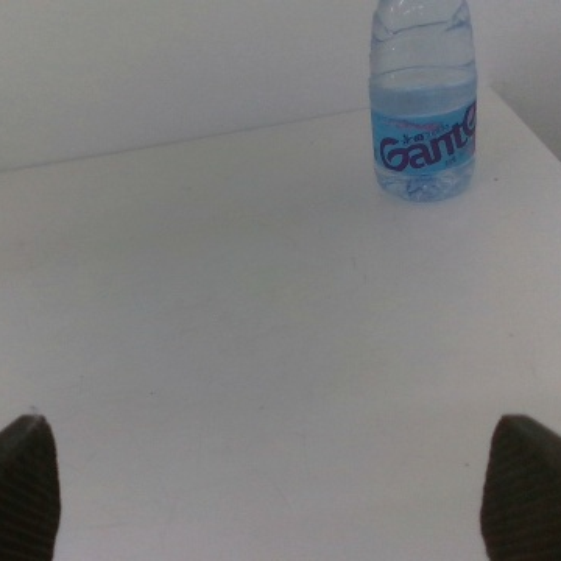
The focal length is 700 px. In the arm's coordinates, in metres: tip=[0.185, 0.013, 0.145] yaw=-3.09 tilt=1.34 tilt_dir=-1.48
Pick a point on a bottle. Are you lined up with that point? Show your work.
Bottle: at (423, 53)
Where the gripper would land if lowered straight down: below the picture
Offset right in the picture ≈ 0.096 m
Offset up in the picture ≈ 0.338 m
Picture right, in the arm's axes = (cos(yaw), sin(yaw)) = (cos(-3.09), sin(-3.09)) = (-0.999, -0.052)
Picture up, in the arm's axes = (-sin(yaw), cos(yaw)) = (0.052, -0.999)
Move = offset right * picture right + offset up * picture up = 0.096 * (-0.999, -0.052) + 0.338 * (0.052, -0.999) = (-0.078, -0.343) m
Goal = tip + move = (0.185, 0.013) + (-0.078, -0.343) = (0.107, -0.330) m
Distance to move = sqrt((-0.078)^2 + (-0.343)^2) = 0.352 m
Lined up (within 0.02 m)? 0.352 >= 0.02, so no
